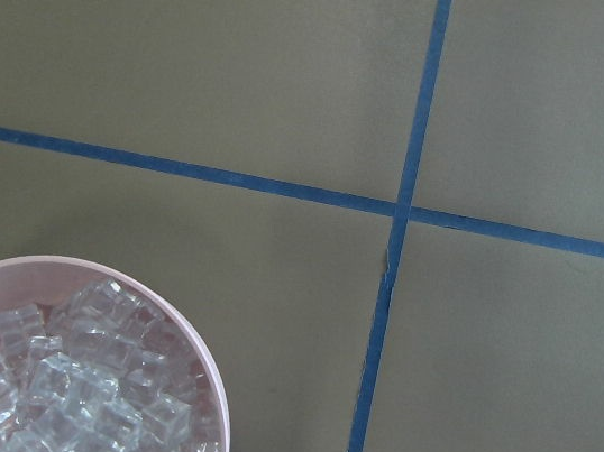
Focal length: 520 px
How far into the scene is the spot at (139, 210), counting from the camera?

I'd say 38.2 cm.

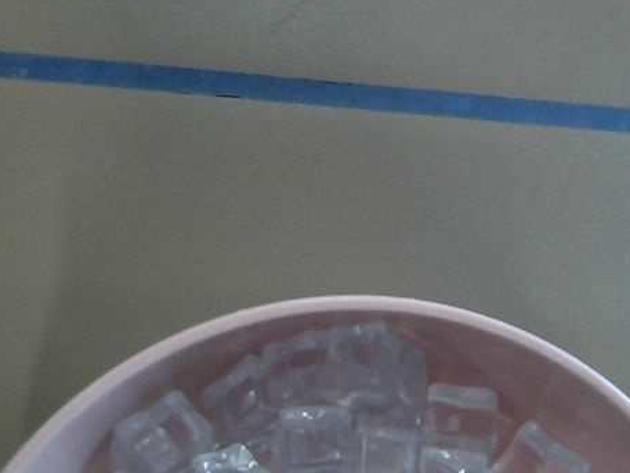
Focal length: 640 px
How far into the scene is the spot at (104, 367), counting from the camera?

I'd say 24.1 cm.

